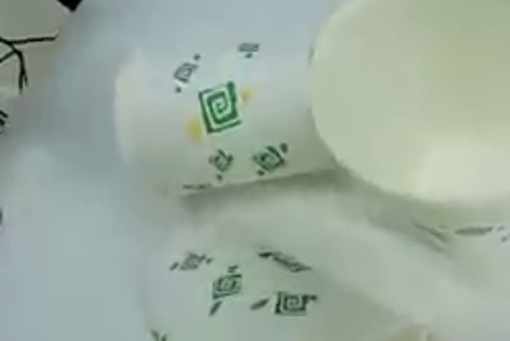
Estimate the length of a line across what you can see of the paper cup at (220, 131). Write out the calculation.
Real span ≈ 5.4 cm
Opposite edges: (207, 54), (230, 184)
Span in pixels = √((230 − 207)² + (184 − 54)²) = 132 px
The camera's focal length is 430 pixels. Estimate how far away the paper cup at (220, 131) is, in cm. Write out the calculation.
Distance = focal length × real span ÷ span in pixels = 430 × 5.4 ÷ 132 = 17.6 cm
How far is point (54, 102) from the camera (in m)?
0.372
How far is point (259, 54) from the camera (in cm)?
16.4
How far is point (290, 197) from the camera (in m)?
0.196
